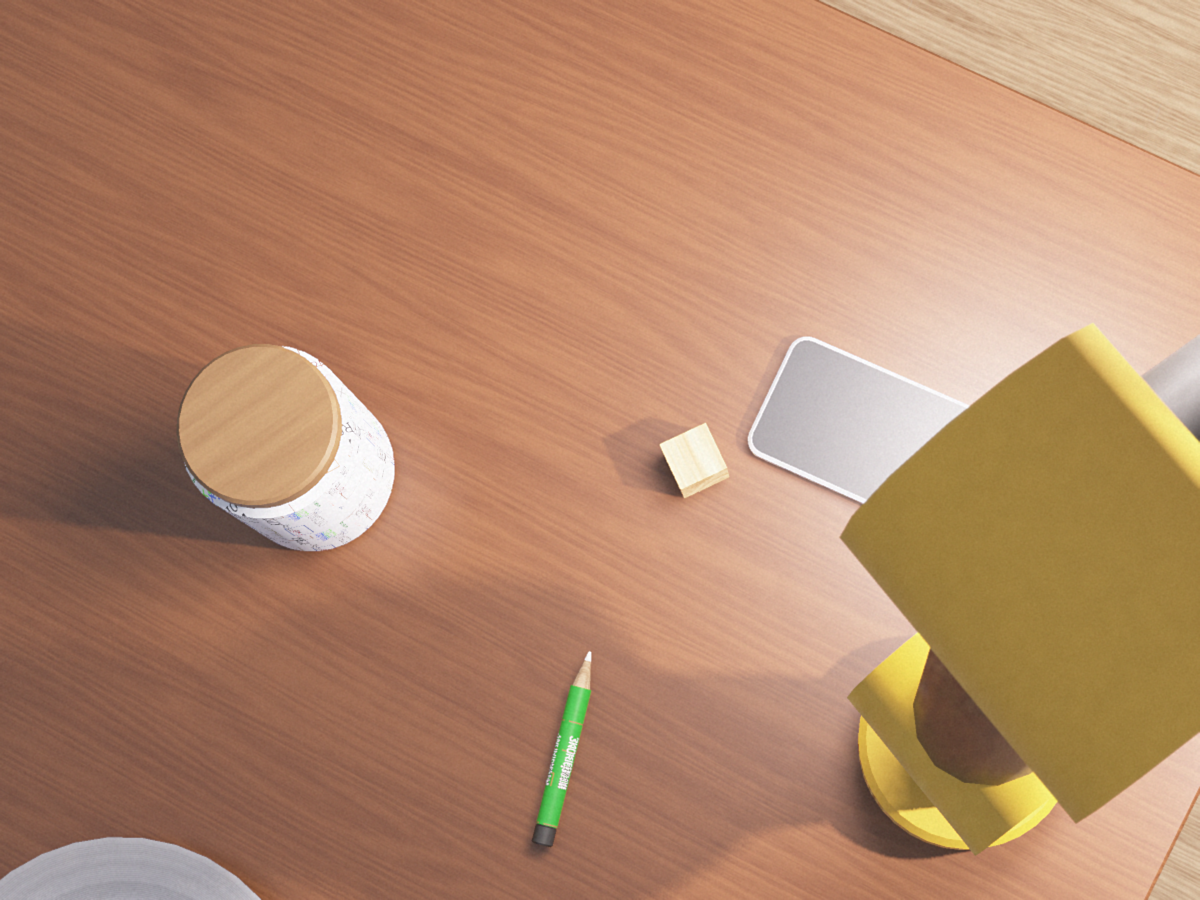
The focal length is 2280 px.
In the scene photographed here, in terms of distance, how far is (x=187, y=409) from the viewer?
1145 millimetres

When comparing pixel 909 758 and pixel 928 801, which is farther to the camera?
pixel 928 801

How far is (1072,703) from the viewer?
20.84 inches

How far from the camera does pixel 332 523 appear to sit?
1205 mm

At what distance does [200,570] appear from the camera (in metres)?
1.268

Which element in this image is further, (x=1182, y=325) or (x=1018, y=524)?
(x=1182, y=325)

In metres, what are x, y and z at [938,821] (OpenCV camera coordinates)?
(0.173, 0.190, 1.166)

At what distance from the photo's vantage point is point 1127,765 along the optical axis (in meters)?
0.525

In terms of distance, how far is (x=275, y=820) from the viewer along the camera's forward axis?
1.236 metres

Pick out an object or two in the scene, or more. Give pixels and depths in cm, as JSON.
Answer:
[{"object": "jar", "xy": [284, 447], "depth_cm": 113.6}]

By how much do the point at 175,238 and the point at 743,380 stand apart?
0.338 metres

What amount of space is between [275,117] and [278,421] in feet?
0.830

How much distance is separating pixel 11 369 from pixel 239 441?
0.231m

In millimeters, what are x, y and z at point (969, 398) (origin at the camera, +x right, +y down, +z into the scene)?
(202, -28, 1242)

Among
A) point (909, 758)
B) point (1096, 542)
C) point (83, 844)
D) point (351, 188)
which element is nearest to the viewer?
point (1096, 542)

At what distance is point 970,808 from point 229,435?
41.0 centimetres

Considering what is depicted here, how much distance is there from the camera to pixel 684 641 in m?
1.232

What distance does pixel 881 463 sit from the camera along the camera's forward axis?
1.232 metres
